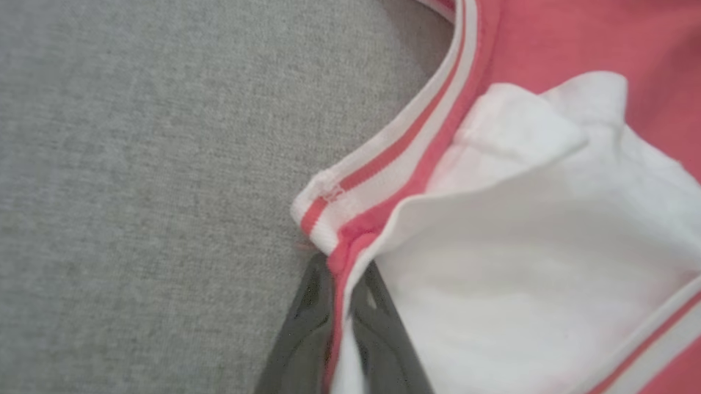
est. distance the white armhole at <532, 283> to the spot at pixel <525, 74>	79 millimeters.
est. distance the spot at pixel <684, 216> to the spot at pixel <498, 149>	62 millimeters.
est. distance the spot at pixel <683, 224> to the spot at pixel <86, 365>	163 millimeters.
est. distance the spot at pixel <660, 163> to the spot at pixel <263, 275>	135 millimeters.
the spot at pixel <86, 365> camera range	71 millimeters.
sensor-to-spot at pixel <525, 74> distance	137 millimeters.
